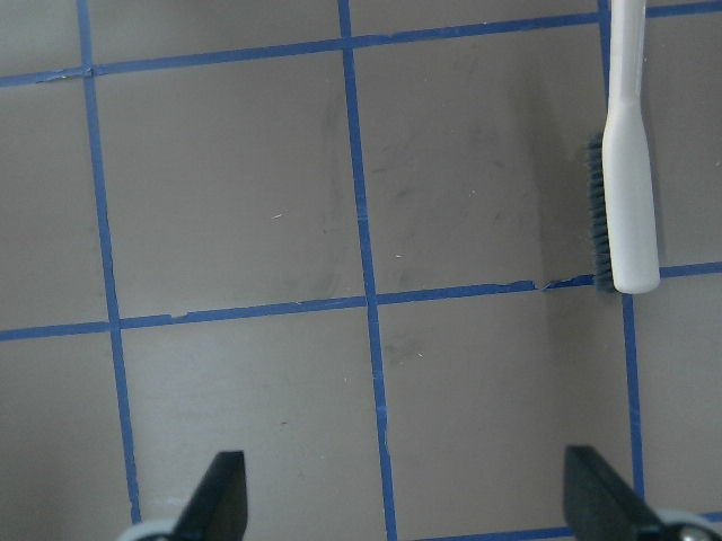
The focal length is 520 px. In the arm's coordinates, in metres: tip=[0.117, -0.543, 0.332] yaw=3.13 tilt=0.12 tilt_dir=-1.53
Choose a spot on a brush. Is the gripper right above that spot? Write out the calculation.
Brush: pixel (621, 174)
Going straight down, the gripper lands at: (382, 340)
Offset right in the image: about 0.195 m
Offset up in the image: about 0.137 m
Image right, in the arm's axes = (cos(yaw), sin(yaw)) = (cos(3.13), sin(3.13)) = (-1.000, 0.012)
Image up, in the arm's axes = (-sin(yaw), cos(yaw)) = (-0.012, -1.000)
Move = offset right * image right + offset up * image up = 0.195 * (-1.000, 0.012) + 0.137 * (-0.012, -1.000) = (-0.197, -0.135) m
Target = tip + move = (0.117, -0.543) + (-0.197, -0.135) = (-0.080, -0.678) m
Distance to move = sqrt((-0.197)^2 + (-0.135)^2) = 0.239 m
Lined up (within 0.02 m)? 0.239 >= 0.02, so no
